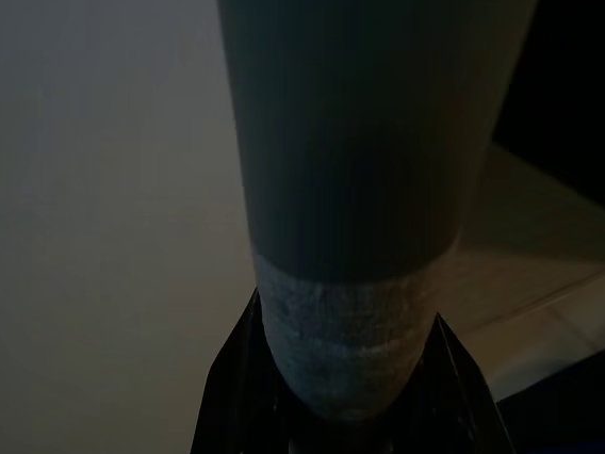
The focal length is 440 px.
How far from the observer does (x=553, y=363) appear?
2.751 feet

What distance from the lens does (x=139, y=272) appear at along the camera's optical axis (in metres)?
0.45

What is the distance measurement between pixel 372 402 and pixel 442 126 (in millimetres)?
42

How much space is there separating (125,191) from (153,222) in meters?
0.04

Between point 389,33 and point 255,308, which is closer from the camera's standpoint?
point 389,33

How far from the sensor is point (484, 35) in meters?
0.04

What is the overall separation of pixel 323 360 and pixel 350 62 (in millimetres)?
39

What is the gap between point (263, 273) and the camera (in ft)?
0.20

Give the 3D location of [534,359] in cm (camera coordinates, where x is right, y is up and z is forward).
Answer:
(46.2, -26.4, 84.9)

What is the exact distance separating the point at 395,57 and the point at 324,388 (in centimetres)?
4.6

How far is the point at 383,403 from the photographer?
0.07 meters

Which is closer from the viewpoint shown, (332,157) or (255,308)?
(332,157)

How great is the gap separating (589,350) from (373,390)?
97.9 cm

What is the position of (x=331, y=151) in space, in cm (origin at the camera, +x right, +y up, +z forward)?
(0.3, 0.9, 5.0)

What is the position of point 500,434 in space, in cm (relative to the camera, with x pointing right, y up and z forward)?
(2.8, -3.0, 6.1)

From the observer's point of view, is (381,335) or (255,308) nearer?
(381,335)

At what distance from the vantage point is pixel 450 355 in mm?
72

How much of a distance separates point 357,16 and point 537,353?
97.7 centimetres

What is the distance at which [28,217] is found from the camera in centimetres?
38.2

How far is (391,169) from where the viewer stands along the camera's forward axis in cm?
5.0

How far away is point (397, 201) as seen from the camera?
0.171ft
